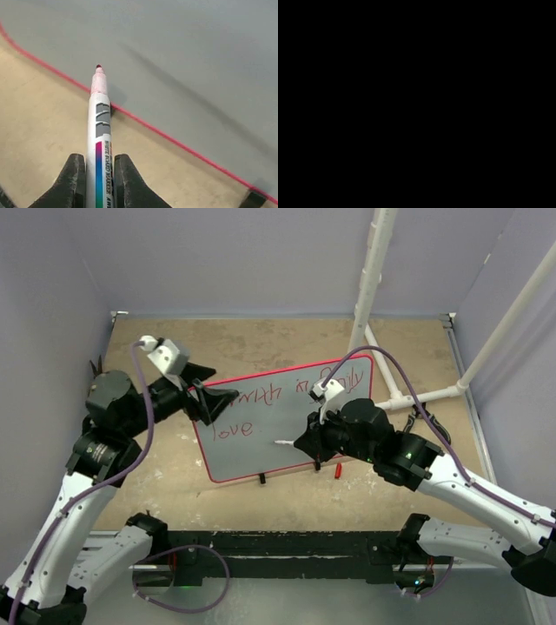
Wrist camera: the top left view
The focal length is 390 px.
Prompt: Quick one: depth of the white marker near column 98, row 111?
(A) 388 mm
(B) 114 mm
(C) 171 mm
(D) 258 mm
Response: C

Prompt: Depth reading at the spot at column 159, row 156?
(A) 807 mm
(B) 537 mm
(C) 238 mm
(D) 357 mm
Response: D

Prompt: Measure the straight-line distance from the spot at column 275, row 13 to the white marker near column 98, row 111.
(A) 48 mm
(B) 152 mm
(C) 86 mm
Response: C

Prompt: Which of the spot at column 78, row 16 and the spot at column 36, row 32 is at the front, depth-wise?
(A) the spot at column 36, row 32
(B) the spot at column 78, row 16
Response: B

Prompt: Need the closer of the spot at column 275, row 13 and the spot at column 125, row 98 to the camera.
(A) the spot at column 275, row 13
(B) the spot at column 125, row 98
Response: A

Prompt: Estimate the camera's range to the spot at column 263, row 34.
(A) 182 mm
(B) 116 mm
(C) 47 mm
(D) 74 mm
Response: A

Prompt: How far into the scene is the spot at column 250, row 108, counting from the camera?
(A) 232 mm
(B) 500 mm
Response: A

